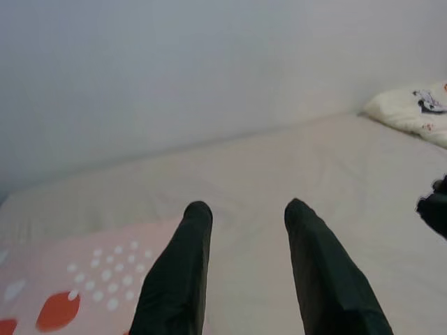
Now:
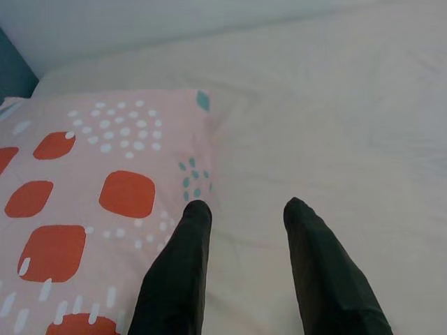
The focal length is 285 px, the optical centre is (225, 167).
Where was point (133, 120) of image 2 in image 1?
[132, 265]
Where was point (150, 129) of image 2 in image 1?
hidden
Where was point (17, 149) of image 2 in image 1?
[15, 321]
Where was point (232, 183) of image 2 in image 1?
[222, 307]
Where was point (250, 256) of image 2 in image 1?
out of view
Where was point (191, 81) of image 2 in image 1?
[163, 199]
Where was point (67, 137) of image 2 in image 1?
[70, 298]
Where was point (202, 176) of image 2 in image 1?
hidden
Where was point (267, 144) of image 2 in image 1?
[246, 261]
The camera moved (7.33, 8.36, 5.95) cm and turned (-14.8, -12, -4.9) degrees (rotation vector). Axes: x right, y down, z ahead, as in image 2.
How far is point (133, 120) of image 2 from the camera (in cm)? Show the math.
Same point in image 1: (132, 265)
Lens distortion: small
With the camera's turn undone = (132, 265) rotated by (14.8, 12, 4.9) degrees = (194, 180)
Disparity in x = 194 − 133 = 61 px
Pixels from centre = 194 − 225 = -31 px
Depth = (focal length × move right − pixels from centre × move ahead) / disparity = (285 × 7.33 − (-31) × 5.95) / 61 = (2089.05 − (-184.45)) / 61 = 2273.5 / 61 = 37.3 cm
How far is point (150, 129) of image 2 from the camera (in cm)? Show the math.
Same point in image 1: hidden, so can't triangulate
Estimated depth ≈ 37.7 cm
